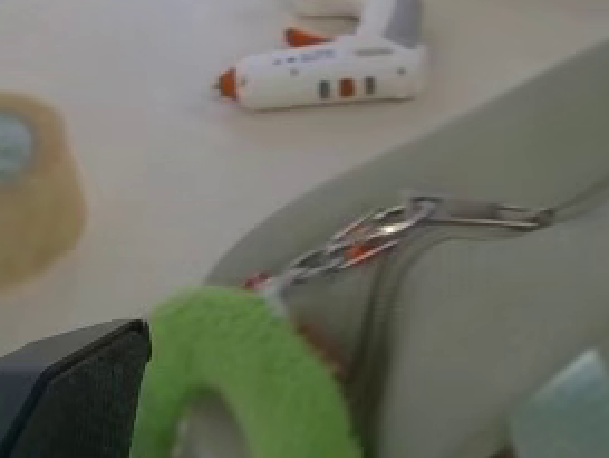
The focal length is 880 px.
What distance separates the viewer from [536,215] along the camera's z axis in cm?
20.2

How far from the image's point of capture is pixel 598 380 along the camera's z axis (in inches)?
6.52

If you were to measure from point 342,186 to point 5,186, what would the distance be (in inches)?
8.84

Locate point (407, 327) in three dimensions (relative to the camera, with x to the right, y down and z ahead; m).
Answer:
(0.021, 0.021, 0.181)

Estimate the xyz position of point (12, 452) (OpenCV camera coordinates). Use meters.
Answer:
(-0.022, 0.017, 0.067)

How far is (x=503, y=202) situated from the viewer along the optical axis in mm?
220

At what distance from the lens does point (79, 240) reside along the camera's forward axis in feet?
1.408

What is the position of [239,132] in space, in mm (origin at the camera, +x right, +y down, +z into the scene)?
(-34, -51, 487)

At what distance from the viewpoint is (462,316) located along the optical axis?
6.97 inches

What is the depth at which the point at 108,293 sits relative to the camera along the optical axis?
0.401 meters

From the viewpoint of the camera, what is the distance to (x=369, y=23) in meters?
0.525

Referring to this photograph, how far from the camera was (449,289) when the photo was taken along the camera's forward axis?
182 millimetres

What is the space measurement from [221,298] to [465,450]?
0.186 feet

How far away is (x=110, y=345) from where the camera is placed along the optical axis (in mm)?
91

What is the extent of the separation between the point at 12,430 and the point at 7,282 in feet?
1.165
